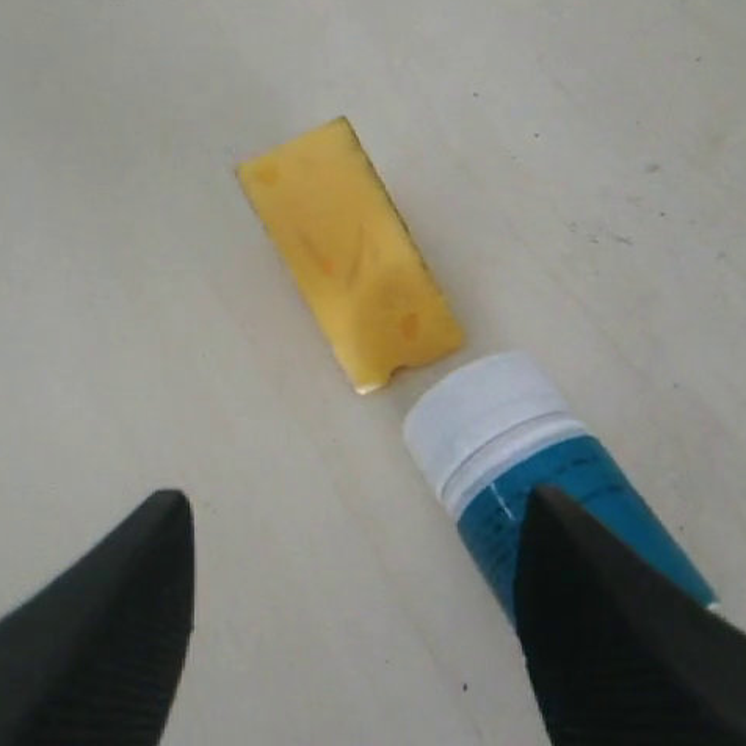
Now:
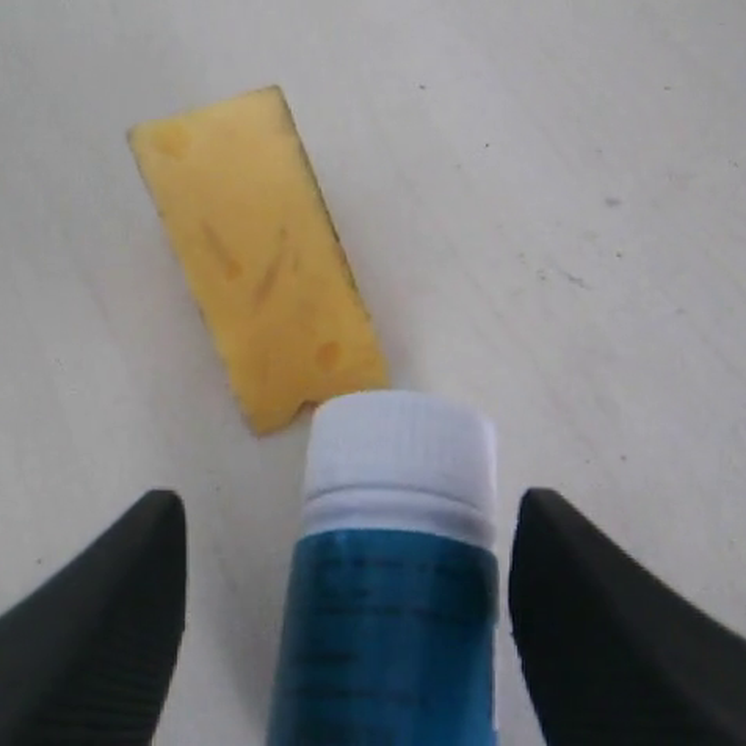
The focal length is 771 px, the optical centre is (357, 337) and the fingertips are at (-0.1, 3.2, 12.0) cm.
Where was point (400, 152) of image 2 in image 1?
[458, 150]
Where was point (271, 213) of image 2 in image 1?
[350, 217]
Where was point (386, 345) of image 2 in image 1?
[459, 312]
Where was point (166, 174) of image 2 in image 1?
[266, 199]
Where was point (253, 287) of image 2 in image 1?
[343, 277]
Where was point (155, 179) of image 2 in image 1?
[259, 204]
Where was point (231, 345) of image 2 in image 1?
[332, 327]
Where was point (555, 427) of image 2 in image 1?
[614, 365]
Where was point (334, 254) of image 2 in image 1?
[405, 242]
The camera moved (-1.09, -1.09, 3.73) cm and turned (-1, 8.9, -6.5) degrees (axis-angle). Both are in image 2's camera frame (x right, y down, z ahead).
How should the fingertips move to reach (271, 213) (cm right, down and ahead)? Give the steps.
Same point in image 1: (350, 217)
Lens distortion: small
Corrected for the turn = (350, 217) rotated by (1, -8.9, 6.5) degrees = (244, 195)
Parallax in x = 244 - 271 = -27 px
Pixels from centre = 244 - 357 = -113 px
Depth = (focal length · move right - pixels from centre · move ahead) / parallax = (771 · (-1.09) - (-113) · 3.73) / (-27) = (-840.39 - (-421.49)) / (-27) = -418.9 / (-27) = 15.5 cm
Right of the camera = (x - centre x) · depth / focal length = (271 - 357) · 15.5 / 771 = -1.7 cm
Down from the camera = (y - centre y) · depth / focal length = (213 - 337) · 15.5 / 771 = -2.5 cm
From the fingertips = (right, down, depth) - fingertips = (-1.7, -2.5, 15.5) - (-0.1, 3.2, 12.0) = (-1.6, -5.7, 3.5) cm
Between the fingers? no
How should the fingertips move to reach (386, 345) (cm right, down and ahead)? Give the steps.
Same point in image 1: (459, 312)
Lens distortion: small
Corrected for the turn = (459, 312) rotated by (1, -8.9, 6.5) degrees = (342, 304)
Parallax in x = 342 - 386 = -44 px
Pixels from centre = 342 - 357 = -15 px
Depth = (focal length · move right - pixels from centre · move ahead) / parallax = (771 · (-1.09) - (-15) · 3.73) / (-44) = (-840.39 - (-55.95)) / (-44) = -784.44 / (-44) = 17.8 cm
Right of the camera = (x - centre x) · depth / focal length = (386 - 357) · 17.8 / 771 = 0.7 cm
Down from the camera = (y - centre y) · depth / focal length = (345 - 337) · 17.8 / 771 = 0.2 cm
From the fingertips = (right, down, depth) - fingertips = (0.7, 0.2, 17.8) - (-0.1, 3.2, 12.0) = (0.8, -3.0, 5.8) cm
Between the fingers? no
